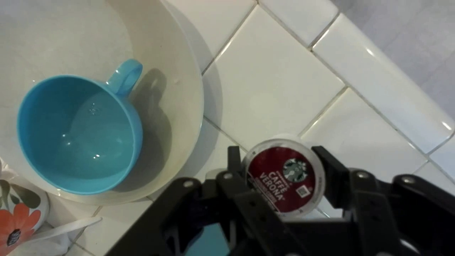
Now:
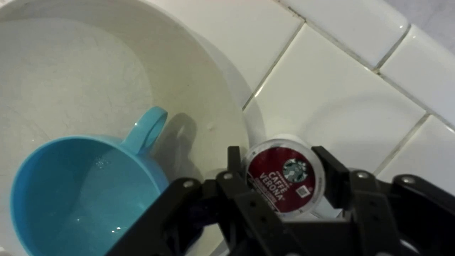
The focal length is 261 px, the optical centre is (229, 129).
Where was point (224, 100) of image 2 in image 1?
[187, 59]
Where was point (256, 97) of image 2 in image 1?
[216, 61]
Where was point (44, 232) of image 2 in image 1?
[41, 151]
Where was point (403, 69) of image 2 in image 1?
[330, 49]
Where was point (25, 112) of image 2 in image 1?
[28, 56]
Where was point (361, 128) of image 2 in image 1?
[295, 93]
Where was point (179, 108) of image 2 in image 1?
[153, 64]
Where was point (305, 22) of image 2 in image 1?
[257, 3]
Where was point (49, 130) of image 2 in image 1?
[47, 73]
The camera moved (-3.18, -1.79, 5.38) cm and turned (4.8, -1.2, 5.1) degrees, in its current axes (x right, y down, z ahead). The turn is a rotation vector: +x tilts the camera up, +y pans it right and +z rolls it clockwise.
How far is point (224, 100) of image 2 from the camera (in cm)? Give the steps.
Match in image 1: (187, 59)
Lens distortion: small
With the camera's turn undone = (187, 59) rotated by (-4.8, 1.2, -5.1) degrees = (188, 86)
Shift in x = 188 - 224 = -36 px
Pixels from centre = 188 - 229 = -41 px
Depth = (focal length * move right - pixels from centre * move ahead) / shift = (261 * (-3.18) - (-41) * 5.38) / (-36) = (-829.98 - (-220.58)) / (-36) = -609.4 / (-36) = 16.9 cm
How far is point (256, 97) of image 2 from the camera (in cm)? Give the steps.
Match in image 1: (216, 61)
Lens distortion: small
With the camera's turn undone = (216, 61) rotated by (-4.8, 1.2, -5.1) degrees = (217, 85)
Shift in x = 217 - 256 = -39 px
Pixels from centre = 217 - 229 = -12 px
Depth = (focal length * move right - pixels from centre * move ahead) / shift = (261 * (-3.18) - (-12) * 5.38) / (-39) = (-829.98 - (-64.56)) / (-39) = -765.42 / (-39) = 19.6 cm
